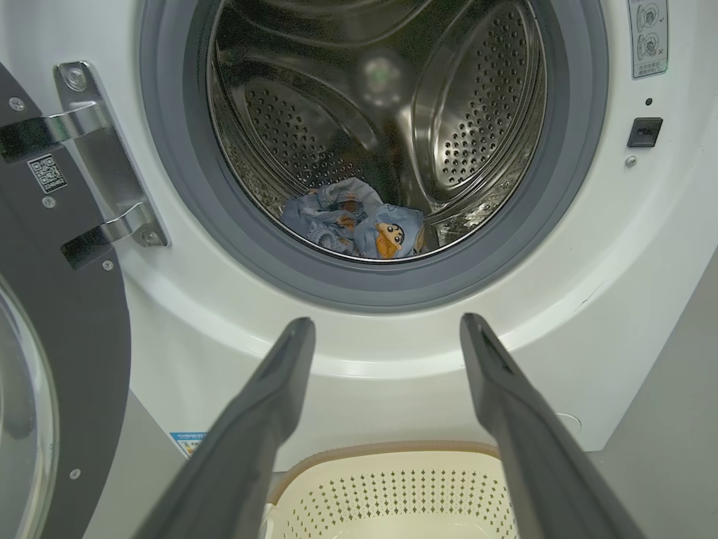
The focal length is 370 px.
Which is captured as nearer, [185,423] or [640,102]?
[640,102]

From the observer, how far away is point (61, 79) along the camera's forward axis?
0.23 meters

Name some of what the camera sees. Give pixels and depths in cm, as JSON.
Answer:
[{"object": "cream basket", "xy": [399, 494], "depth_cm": 44.6}, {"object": "white washing machine", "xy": [654, 247], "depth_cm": 27.0}]

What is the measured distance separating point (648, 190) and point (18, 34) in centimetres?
42.2

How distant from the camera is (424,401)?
0.41 m

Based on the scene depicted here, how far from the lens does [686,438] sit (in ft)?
1.54

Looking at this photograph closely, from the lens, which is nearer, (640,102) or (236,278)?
(640,102)

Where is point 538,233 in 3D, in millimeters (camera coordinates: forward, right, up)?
(288, 147, 30)

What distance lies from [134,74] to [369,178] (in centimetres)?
38.2

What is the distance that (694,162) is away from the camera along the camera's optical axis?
0.749 feet

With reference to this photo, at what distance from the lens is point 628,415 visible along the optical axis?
51.1 cm

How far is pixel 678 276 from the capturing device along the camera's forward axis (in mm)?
287

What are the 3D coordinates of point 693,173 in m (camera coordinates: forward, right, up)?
(0.232, 0.240, 0.069)

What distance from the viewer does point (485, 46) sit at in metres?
0.45

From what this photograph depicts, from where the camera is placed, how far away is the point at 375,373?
384 millimetres

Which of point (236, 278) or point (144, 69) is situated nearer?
point (144, 69)

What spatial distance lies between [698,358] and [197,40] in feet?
2.71

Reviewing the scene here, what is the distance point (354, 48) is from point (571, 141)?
34.8 cm
